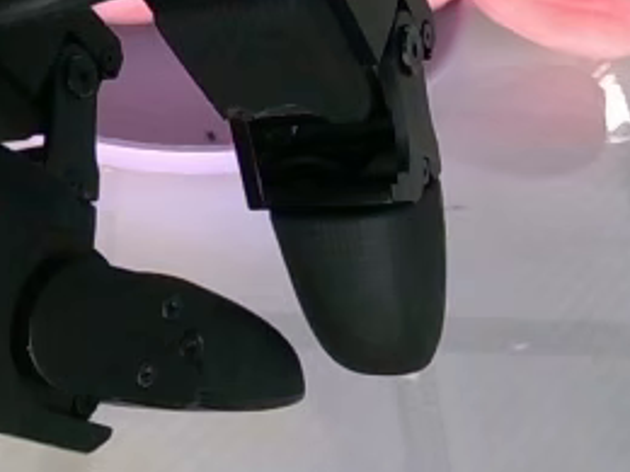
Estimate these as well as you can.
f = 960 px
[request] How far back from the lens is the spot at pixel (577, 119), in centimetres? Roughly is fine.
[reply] 34cm
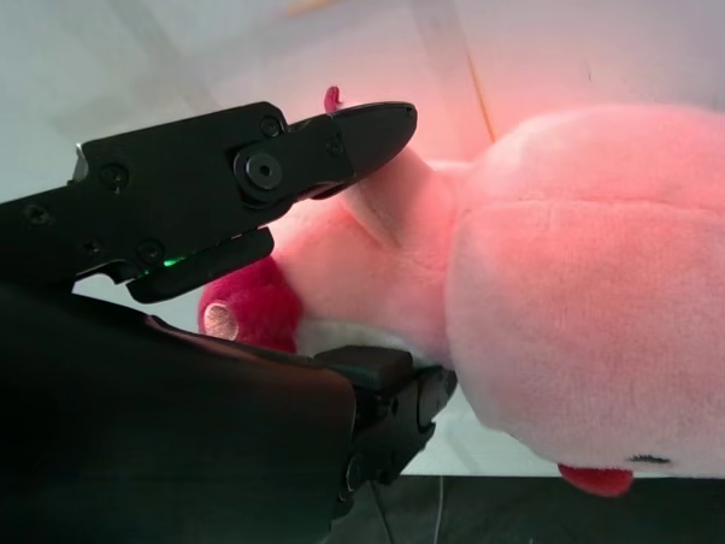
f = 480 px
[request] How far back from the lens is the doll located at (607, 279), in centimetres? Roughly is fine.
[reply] 9cm
